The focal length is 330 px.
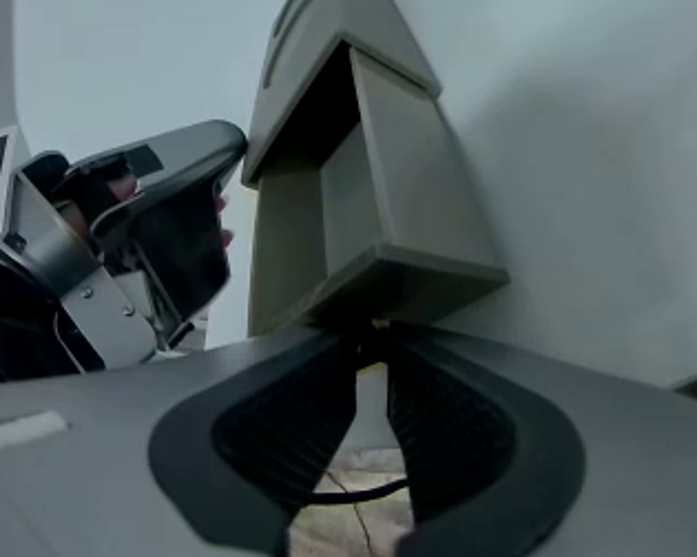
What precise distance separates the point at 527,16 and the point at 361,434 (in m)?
0.225

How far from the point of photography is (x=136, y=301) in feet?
0.488

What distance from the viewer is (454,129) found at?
0.144 m

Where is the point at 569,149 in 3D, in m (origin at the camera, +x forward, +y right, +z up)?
(0.096, 0.078, 0.041)

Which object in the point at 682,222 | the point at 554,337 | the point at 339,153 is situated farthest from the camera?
the point at 339,153

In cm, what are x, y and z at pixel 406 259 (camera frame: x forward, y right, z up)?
(10.1, 1.7, 0.5)

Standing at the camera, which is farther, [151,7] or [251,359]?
[151,7]

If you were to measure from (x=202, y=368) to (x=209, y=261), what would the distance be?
138mm

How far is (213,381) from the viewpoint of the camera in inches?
3.05

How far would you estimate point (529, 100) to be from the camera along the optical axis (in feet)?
0.358

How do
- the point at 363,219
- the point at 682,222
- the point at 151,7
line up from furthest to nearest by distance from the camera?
1. the point at 151,7
2. the point at 363,219
3. the point at 682,222

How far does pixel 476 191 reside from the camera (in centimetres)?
13.0

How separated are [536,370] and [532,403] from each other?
14 millimetres

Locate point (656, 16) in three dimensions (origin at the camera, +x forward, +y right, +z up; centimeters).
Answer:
(6.1, 10.7, 8.0)

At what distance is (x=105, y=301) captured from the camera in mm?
137

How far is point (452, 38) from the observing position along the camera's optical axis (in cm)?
14.8

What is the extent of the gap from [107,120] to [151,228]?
734mm

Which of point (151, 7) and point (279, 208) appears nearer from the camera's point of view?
point (279, 208)

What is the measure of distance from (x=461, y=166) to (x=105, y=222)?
0.557 feet

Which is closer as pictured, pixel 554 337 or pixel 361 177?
pixel 554 337

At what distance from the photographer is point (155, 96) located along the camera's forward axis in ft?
1.964

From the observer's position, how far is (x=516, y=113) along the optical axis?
0.115 metres
